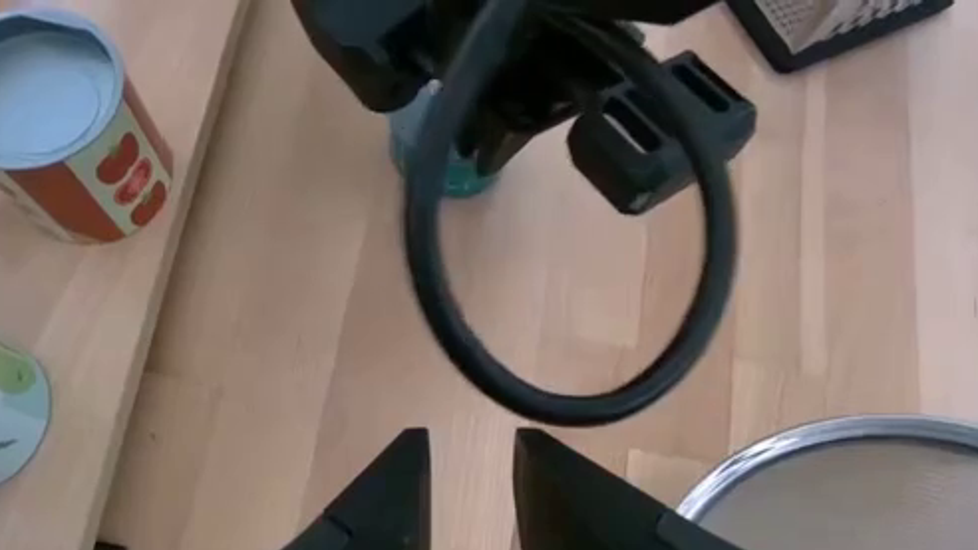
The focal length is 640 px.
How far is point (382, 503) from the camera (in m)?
0.075
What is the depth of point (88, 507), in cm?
23.3
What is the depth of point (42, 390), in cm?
23.9
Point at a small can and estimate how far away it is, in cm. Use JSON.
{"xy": [34, 108], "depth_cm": 22.2}
